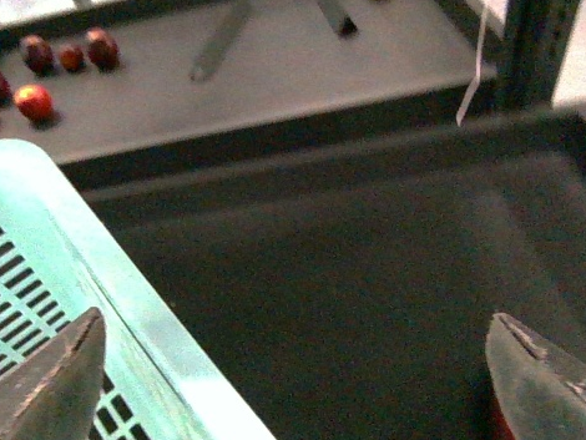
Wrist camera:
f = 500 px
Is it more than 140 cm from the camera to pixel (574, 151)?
No
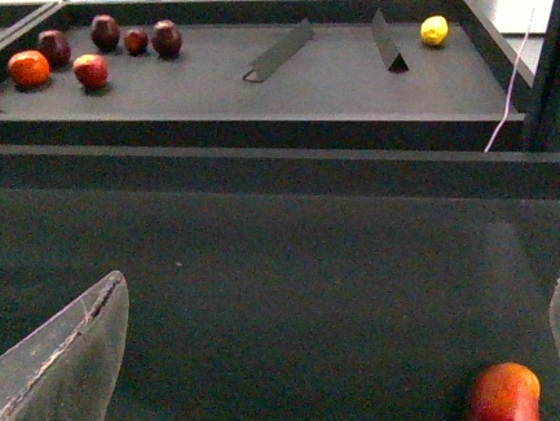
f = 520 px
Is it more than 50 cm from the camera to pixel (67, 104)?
Yes
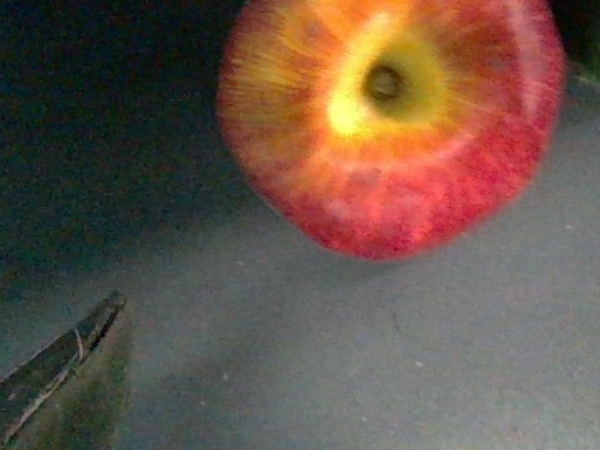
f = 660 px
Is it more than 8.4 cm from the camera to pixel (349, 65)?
Yes
